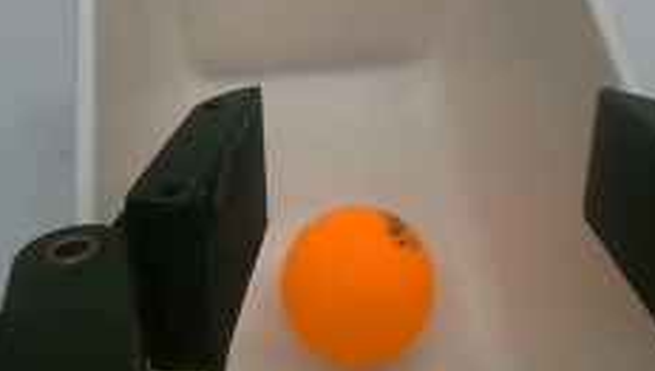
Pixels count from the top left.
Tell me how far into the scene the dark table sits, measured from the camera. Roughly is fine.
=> I can't tell, because I don't see any dark table.
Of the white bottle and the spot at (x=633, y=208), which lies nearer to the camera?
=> I'd need a view that shows the white bottle, and this one doesn't.
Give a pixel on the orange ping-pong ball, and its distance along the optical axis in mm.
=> (x=355, y=287), 158 millimeters
